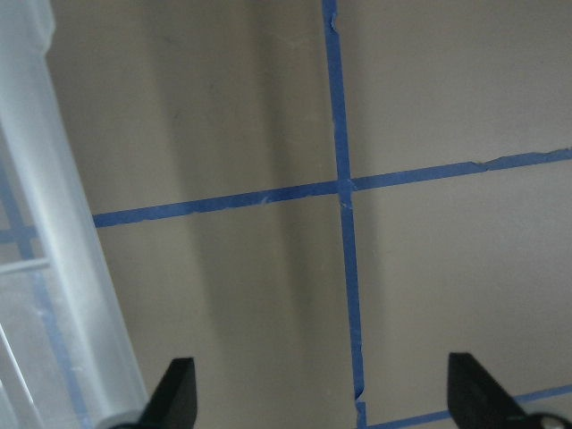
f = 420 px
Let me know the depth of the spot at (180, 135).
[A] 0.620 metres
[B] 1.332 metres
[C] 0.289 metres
[C] 0.289 metres
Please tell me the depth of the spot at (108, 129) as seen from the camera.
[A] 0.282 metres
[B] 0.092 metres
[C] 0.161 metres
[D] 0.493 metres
[A] 0.282 metres
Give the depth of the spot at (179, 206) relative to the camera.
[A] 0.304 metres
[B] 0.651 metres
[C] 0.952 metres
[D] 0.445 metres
[A] 0.304 metres
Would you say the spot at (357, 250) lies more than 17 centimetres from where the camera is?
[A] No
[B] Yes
[B] Yes
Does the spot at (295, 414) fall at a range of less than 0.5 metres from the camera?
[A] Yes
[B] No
[A] Yes
